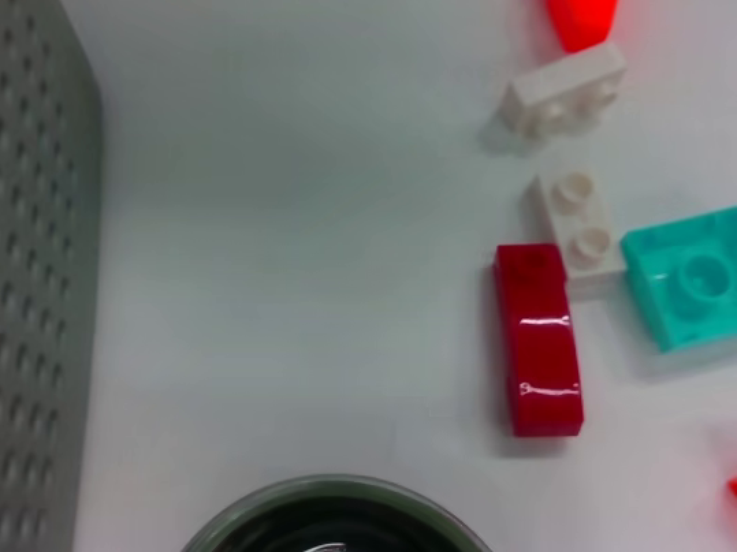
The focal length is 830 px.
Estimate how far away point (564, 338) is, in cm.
21.1
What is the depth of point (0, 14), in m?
0.161
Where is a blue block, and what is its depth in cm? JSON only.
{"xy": [680, 261], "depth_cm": 21.9}
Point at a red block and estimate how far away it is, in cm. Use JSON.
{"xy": [543, 387], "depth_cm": 20.6}
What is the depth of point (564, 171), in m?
0.241
